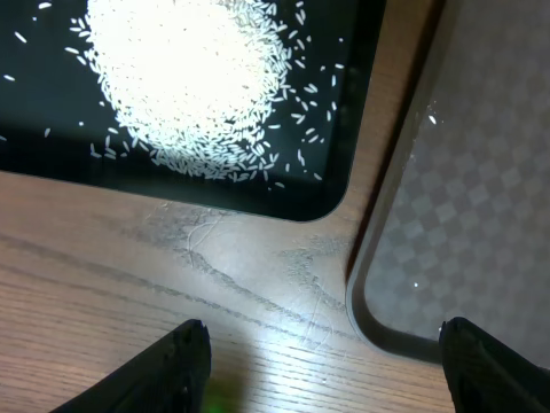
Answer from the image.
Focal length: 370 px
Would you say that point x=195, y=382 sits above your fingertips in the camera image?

no

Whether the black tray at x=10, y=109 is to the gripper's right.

no

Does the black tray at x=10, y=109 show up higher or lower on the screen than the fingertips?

higher

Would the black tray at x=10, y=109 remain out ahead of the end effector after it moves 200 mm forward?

no

